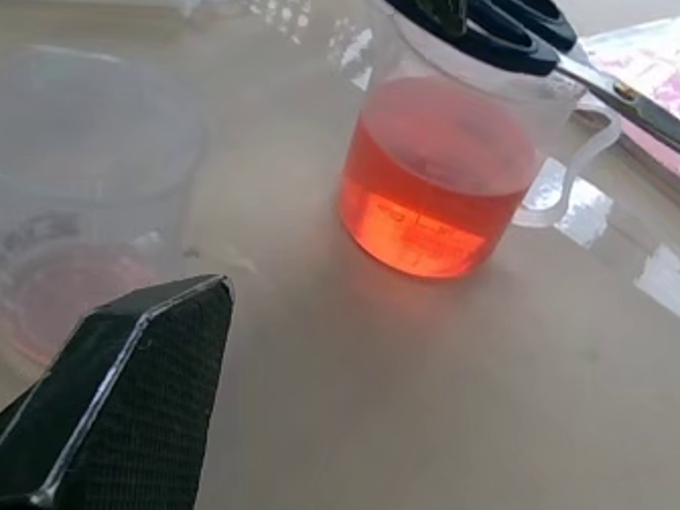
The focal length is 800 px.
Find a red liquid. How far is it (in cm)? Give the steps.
Position in the image: (437, 198)
Edges: (351, 145), (512, 214)
Apparent span = sqrt((512 - 351)**2 + (214 - 145)**2) = 175 px
Real span ~ 7.4 cm
Depth = focal length * real span / apparent span = 800 * 7.4 / 175 = 33.8 cm
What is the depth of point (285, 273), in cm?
33.3
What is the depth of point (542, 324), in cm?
35.7
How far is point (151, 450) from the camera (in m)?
0.076
